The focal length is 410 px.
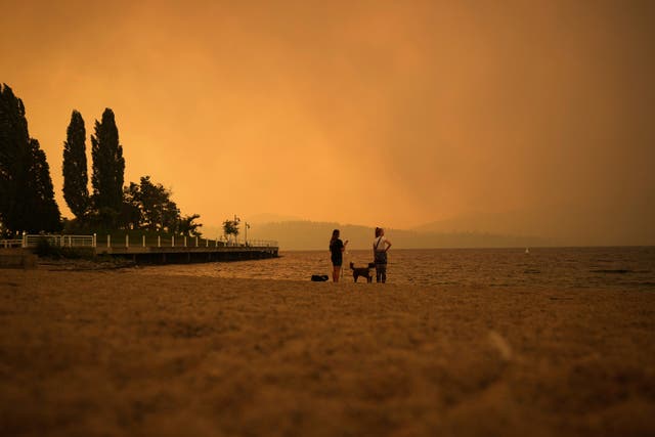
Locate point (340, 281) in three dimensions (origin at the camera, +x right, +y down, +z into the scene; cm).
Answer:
(51, 252, 1623)

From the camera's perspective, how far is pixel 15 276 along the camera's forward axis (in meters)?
11.1

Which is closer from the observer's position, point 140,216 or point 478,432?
point 478,432

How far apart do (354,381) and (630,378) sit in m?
2.66

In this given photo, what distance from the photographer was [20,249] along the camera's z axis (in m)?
23.9

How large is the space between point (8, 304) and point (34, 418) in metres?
4.81

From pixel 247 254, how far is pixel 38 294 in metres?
58.9

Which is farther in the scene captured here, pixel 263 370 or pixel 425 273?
pixel 425 273

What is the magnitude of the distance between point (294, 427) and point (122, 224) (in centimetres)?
6879

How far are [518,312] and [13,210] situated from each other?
41872mm

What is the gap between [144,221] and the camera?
77125mm

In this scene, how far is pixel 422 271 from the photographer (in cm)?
3559

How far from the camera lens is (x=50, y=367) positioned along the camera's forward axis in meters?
3.87

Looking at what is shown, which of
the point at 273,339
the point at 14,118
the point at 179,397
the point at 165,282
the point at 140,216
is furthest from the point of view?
the point at 140,216

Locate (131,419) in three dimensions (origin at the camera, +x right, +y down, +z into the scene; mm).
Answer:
(-1406, 1440, 2930)

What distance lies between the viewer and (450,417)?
9.93ft

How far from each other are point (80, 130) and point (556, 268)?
55760 millimetres

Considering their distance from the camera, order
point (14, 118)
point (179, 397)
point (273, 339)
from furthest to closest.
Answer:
point (14, 118)
point (273, 339)
point (179, 397)

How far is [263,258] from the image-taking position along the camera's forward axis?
7469 cm

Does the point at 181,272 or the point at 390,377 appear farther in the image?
the point at 181,272

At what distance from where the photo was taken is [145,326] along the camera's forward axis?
17.9 feet

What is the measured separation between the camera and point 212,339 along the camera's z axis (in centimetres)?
501

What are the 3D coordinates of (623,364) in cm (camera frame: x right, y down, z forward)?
(309, 153, 425)
